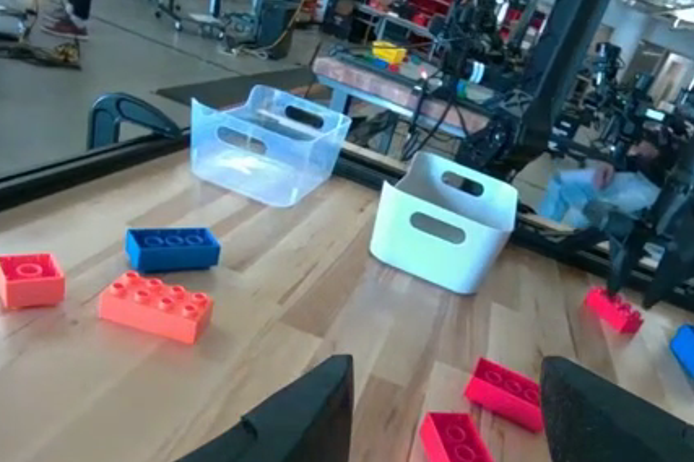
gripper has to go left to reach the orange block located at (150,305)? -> Yes.
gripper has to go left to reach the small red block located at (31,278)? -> Yes.
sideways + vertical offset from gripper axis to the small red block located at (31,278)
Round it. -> Left by 25 cm, down by 5 cm.
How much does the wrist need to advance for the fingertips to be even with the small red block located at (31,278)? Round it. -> Roughly 21 cm.
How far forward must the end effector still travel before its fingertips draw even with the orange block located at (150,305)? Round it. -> Roughly 22 cm.
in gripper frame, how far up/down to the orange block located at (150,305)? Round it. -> Down by 7 cm.
